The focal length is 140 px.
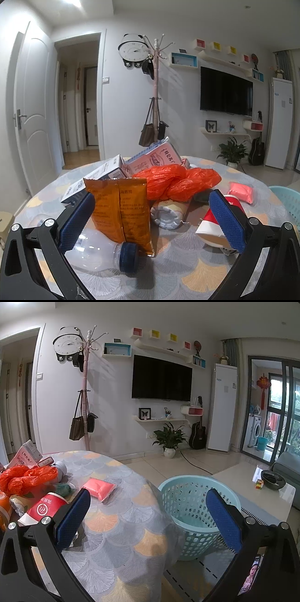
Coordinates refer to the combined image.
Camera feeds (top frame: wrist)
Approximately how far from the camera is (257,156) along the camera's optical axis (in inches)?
83.73

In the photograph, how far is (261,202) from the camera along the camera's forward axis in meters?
0.226

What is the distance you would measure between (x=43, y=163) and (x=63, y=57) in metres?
2.268

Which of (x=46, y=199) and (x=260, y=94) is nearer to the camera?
(x=46, y=199)

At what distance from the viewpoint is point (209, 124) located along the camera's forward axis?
1.907 meters

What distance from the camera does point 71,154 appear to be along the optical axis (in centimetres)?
283.0

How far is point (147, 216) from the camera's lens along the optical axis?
0.511 feet

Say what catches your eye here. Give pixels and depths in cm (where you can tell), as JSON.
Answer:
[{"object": "orange snack packet", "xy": [123, 208], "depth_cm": 15.2}, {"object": "pink carton", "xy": [157, 157], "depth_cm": 27.3}, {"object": "flat pink packet", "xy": [240, 193], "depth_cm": 24.0}, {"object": "red paper cup", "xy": [209, 228], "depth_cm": 14.1}, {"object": "dark blue cap", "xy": [129, 256], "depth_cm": 12.0}, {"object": "round bench", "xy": [199, 273]}]

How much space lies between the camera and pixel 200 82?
168.9cm

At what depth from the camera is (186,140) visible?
76.84 inches

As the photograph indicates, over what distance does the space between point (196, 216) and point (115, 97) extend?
5.639 ft

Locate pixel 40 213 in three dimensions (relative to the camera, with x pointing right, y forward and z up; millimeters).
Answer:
(-225, 205, -127)

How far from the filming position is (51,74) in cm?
151.0

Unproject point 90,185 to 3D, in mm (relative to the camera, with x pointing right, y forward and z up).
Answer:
(-71, 158, -42)

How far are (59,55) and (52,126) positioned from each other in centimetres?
125.7

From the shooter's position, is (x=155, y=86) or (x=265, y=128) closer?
(x=155, y=86)

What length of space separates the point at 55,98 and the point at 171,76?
1.826 m

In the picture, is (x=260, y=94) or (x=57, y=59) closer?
(x=57, y=59)
